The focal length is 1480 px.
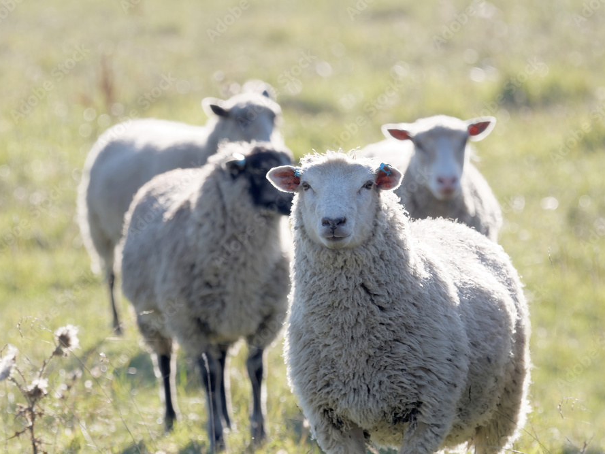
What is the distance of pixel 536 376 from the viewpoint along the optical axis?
13.1 metres

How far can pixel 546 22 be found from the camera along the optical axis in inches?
1310

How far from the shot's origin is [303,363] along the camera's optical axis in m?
6.64

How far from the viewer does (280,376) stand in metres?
12.2

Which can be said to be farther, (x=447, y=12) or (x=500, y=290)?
(x=447, y=12)

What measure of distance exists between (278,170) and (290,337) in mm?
876

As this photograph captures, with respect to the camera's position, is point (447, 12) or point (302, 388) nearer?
point (302, 388)

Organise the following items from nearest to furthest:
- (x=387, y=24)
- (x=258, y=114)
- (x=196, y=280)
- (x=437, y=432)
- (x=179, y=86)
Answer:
1. (x=437, y=432)
2. (x=196, y=280)
3. (x=258, y=114)
4. (x=179, y=86)
5. (x=387, y=24)

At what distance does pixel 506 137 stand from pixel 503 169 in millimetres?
2112

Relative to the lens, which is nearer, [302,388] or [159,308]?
[302,388]

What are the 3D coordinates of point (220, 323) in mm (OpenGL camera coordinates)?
(-540, -640, -9818)

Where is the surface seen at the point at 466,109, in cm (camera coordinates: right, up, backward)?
(252, 181, -2278)

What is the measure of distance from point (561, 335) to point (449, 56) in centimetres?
1642

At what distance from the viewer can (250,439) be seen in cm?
978

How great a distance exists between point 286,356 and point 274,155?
11.0ft

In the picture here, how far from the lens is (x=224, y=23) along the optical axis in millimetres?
34643

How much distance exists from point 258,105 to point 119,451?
5.55 m

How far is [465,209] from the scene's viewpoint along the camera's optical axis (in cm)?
1082

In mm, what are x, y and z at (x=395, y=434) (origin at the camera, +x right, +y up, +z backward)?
(422, -946, -6750)

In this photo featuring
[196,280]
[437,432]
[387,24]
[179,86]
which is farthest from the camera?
[387,24]

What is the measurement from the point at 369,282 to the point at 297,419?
4013 mm

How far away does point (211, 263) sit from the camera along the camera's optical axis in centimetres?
987

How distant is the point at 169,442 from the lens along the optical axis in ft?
31.7
